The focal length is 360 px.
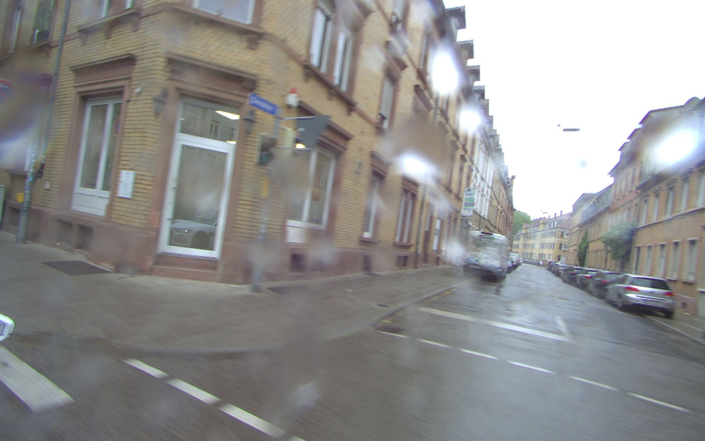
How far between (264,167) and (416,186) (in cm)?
1098

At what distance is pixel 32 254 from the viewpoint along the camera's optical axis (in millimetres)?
7382

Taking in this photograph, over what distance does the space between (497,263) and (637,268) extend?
15.9m

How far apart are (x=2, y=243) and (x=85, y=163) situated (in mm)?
2575

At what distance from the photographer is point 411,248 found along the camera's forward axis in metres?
17.3

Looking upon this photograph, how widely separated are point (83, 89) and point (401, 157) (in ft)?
33.7

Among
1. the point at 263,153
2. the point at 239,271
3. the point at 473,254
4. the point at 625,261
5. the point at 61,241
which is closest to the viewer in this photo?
the point at 263,153

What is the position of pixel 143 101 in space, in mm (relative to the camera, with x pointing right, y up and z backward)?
(-3973, 2346, -6849)

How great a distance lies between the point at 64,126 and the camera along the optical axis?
855 cm

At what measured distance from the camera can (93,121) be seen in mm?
8606

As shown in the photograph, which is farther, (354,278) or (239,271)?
(354,278)

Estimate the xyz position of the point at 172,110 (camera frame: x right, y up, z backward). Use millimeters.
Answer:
(-3403, 2164, -6798)

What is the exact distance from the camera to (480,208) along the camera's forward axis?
120 feet

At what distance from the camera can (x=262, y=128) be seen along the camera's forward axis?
24.0 ft

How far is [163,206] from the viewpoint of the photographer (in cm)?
692

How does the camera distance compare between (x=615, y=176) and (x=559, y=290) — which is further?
(x=615, y=176)

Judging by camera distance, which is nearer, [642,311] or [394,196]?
[394,196]

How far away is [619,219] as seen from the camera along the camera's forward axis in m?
33.6

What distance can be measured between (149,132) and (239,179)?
1760 mm

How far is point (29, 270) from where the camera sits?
6.16 meters

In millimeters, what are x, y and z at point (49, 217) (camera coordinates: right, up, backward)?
(-6965, 287, -8292)

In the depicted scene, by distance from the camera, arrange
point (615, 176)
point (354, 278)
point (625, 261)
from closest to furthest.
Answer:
point (354, 278) < point (625, 261) < point (615, 176)

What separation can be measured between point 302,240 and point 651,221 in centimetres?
2594
